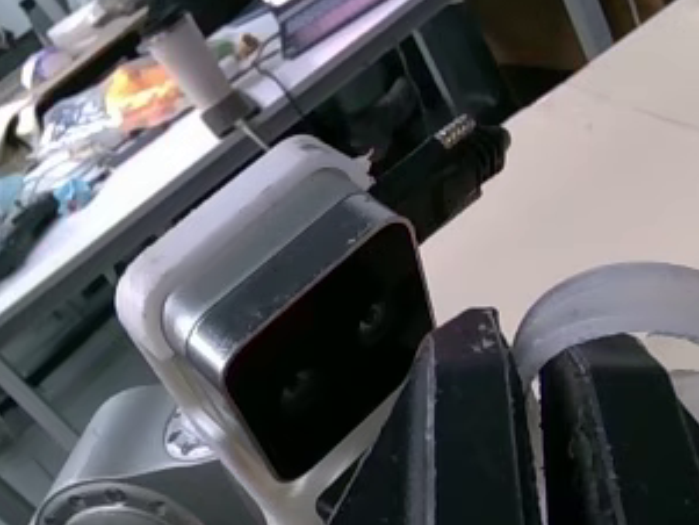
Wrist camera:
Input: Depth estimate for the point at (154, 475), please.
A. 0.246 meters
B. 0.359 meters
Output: A. 0.246 meters
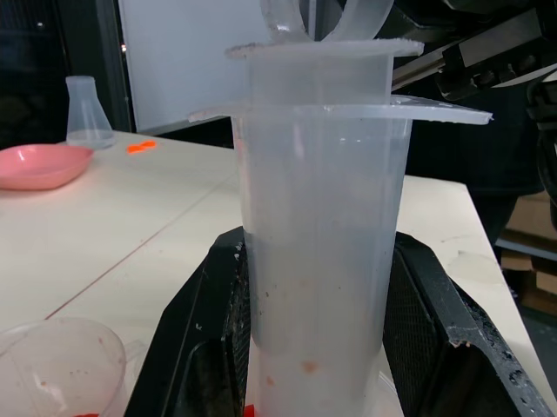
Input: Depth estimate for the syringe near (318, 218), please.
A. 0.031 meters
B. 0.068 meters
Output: B. 0.068 meters
